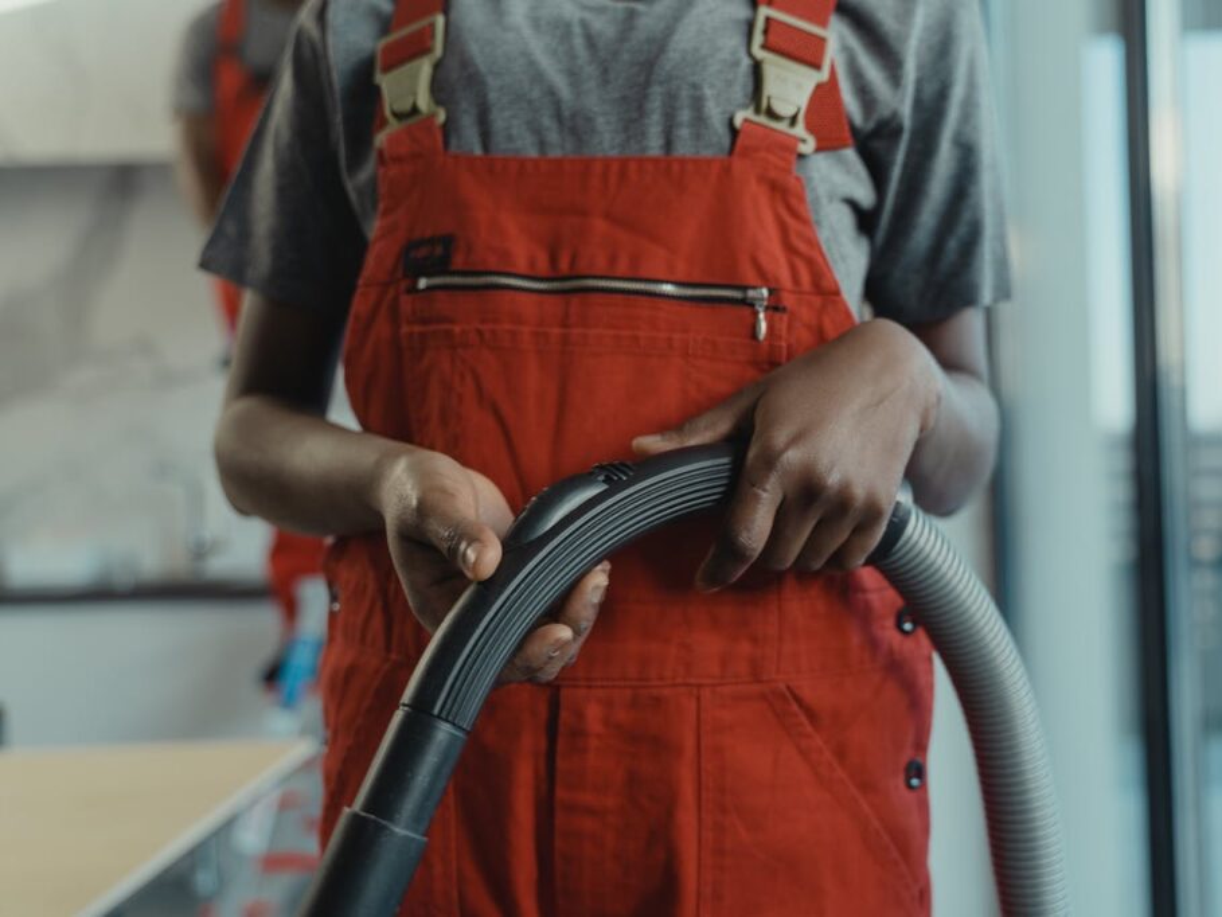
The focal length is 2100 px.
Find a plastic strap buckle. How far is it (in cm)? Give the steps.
Pixel: (409, 75)
Edge pixels: (381, 145), (424, 18)
Size in the image = sqrt((424 - 381)**2 + (145 - 18)**2) = 134 px
True size ~ 6.6 cm
Distance = focal length * true size / size in the image = 2100 * 6.6 / 134 = 103.4 cm
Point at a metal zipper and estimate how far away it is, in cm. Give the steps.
Pixel: (611, 285)
Edge pixels: (417, 277), (781, 307)
Size in the image = sqrt((781 - 417)**2 + (307 - 277)**2) = 365 px
True size ~ 17.3 cm
Distance = focal length * true size / size in the image = 2100 * 17.3 / 365 = 99.5 cm
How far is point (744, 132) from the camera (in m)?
0.999
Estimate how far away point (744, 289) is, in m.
0.996
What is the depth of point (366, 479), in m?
0.986
